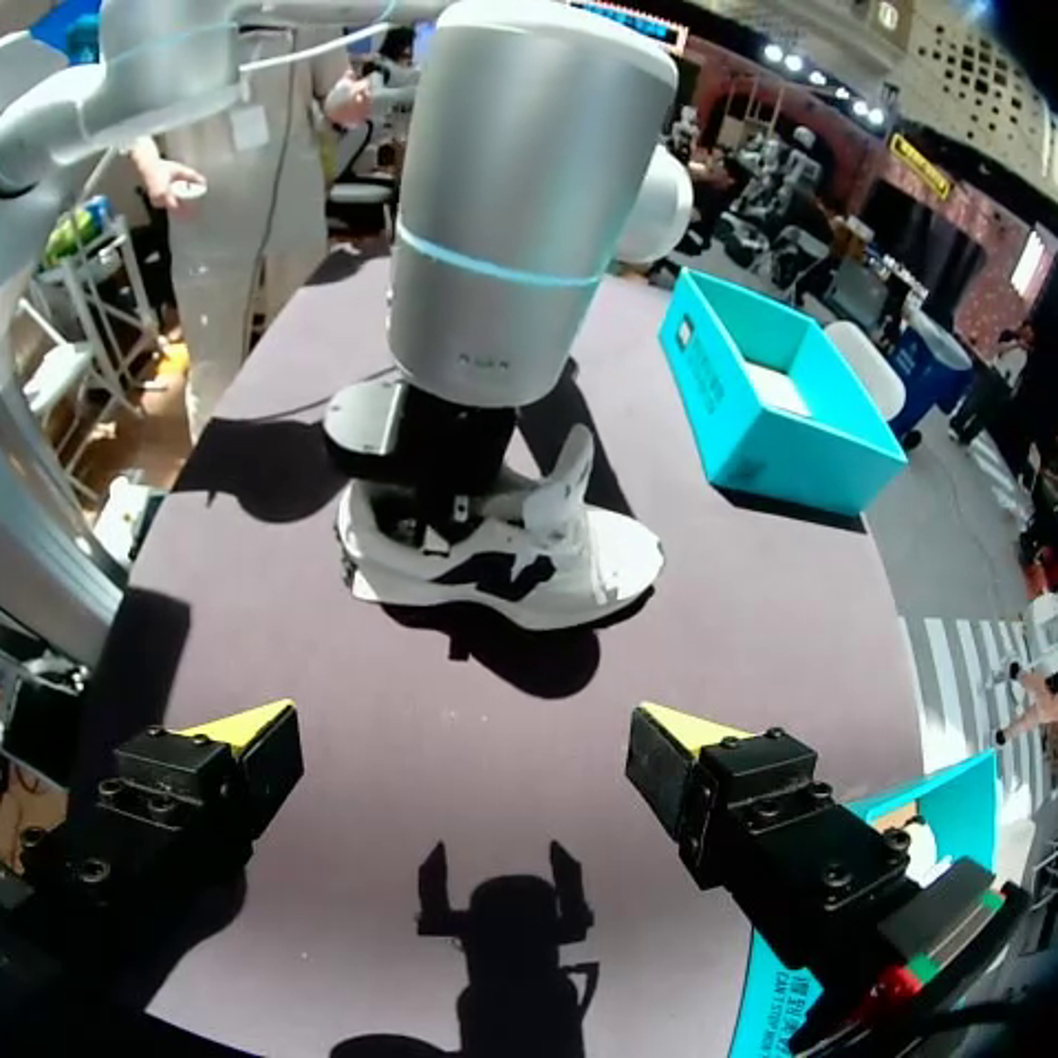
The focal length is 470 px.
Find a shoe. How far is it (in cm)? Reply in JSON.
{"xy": [552, 560], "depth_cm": 37.1}
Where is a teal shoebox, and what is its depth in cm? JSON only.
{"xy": [785, 424], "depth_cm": 42.7}
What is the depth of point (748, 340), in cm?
68.9
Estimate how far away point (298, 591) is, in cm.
40.8
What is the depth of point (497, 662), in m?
0.391
